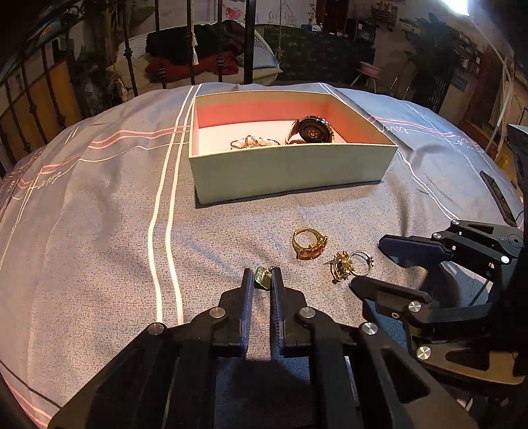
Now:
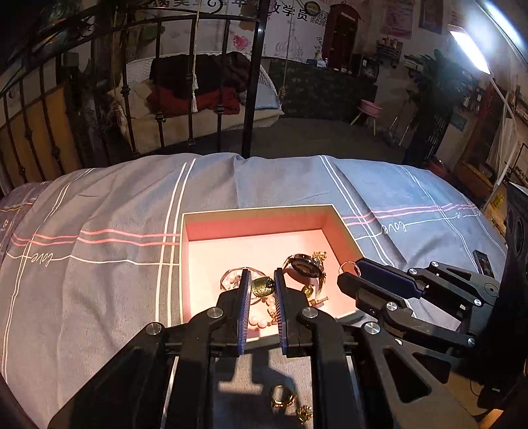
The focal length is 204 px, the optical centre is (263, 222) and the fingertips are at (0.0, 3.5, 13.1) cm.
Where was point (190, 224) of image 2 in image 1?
[201, 108]
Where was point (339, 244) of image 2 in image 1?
[344, 123]
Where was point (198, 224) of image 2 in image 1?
[209, 109]
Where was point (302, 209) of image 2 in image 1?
[304, 94]
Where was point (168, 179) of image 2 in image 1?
[177, 95]
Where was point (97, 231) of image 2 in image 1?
[108, 137]
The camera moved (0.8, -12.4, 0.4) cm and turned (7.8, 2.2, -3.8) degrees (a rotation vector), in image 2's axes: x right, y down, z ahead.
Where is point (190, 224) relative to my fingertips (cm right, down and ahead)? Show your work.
Same point in image 1: (201, 108)
Lens distortion: too large to triangulate
Estimated depth ≈ 23.4 cm
Right of the camera ≈ -8.8 cm
Down from the camera ≈ 0.2 cm
Offset = (right, down, depth) − fingertips = (-8.8, 0.2, 23.4) − (0.0, 3.5, 13.1) = (-8.8, -3.3, 10.3) cm
Between the fingers? no
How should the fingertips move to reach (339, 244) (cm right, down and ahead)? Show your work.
Same point in image 1: (344, 123)
Lens distortion: too large to triangulate
Estimated depth ≈ 25.8 cm
Right of the camera ≈ 10.1 cm
Down from the camera ≈ 2.9 cm
Offset = (right, down, depth) − fingertips = (10.1, 2.9, 25.8) − (0.0, 3.5, 13.1) = (10.1, -0.6, 12.7) cm
Between the fingers? no
